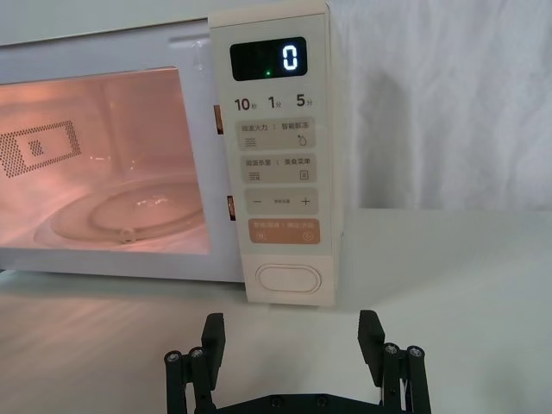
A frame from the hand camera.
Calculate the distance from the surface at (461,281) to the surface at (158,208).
0.363 meters
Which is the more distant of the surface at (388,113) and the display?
The surface at (388,113) is the more distant one.
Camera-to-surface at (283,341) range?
Depth: 0.286 meters.
